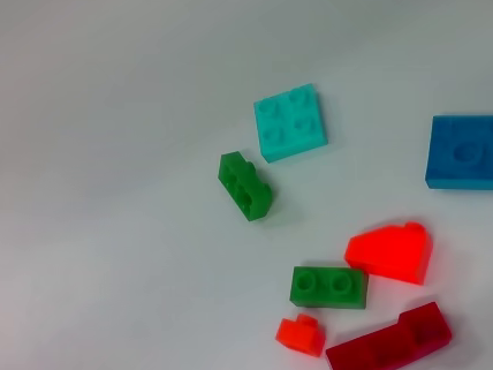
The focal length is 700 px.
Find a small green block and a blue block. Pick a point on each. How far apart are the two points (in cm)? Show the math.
Small green block: pixel (317, 287), depth ≈ 29.7 cm
Blue block: pixel (468, 145), depth ≈ 30.0 cm
Offset in the image plane ≈ 8.9 cm
Depth offset = 30.0 - 29.7 = 0.3 cm
Distance = √(offset in the image plane² + depth offset²) = √(8.9² + 0.3²) = 8.9 cm
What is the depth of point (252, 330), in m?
0.310
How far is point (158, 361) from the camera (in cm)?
31.9
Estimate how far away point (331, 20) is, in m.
0.367
